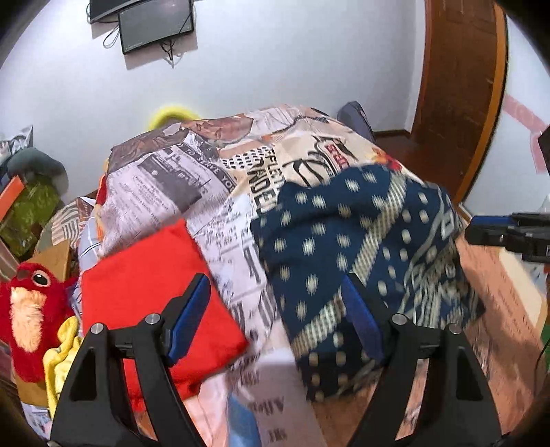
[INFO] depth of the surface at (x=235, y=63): 94.2 centimeters
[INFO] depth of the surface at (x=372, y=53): 110.2 centimeters
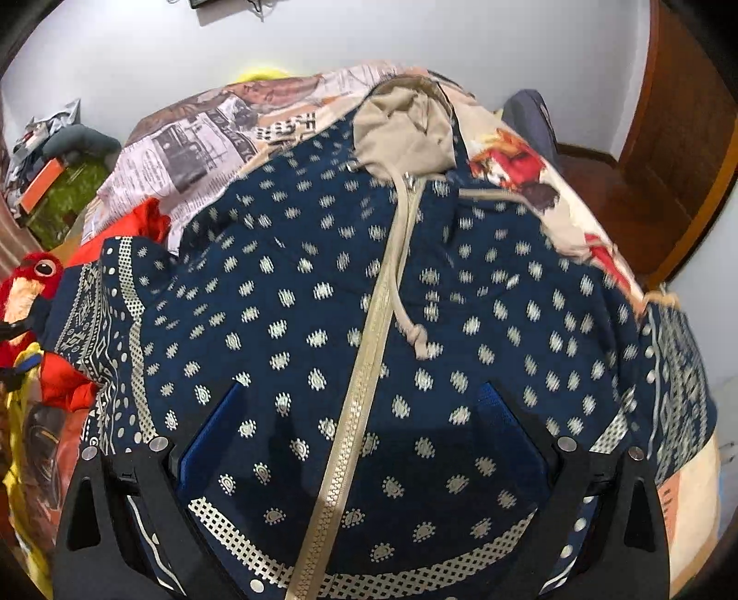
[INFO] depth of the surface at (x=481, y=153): 32.4 centimeters
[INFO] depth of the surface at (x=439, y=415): 13.9 centimeters
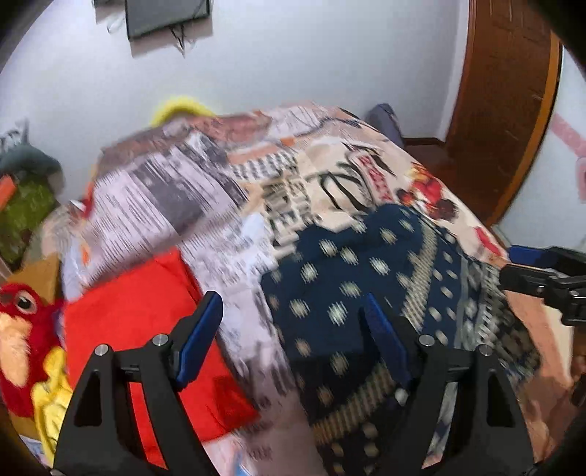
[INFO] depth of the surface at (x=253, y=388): 18.5 centimeters
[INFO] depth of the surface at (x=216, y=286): 25.3 centimeters
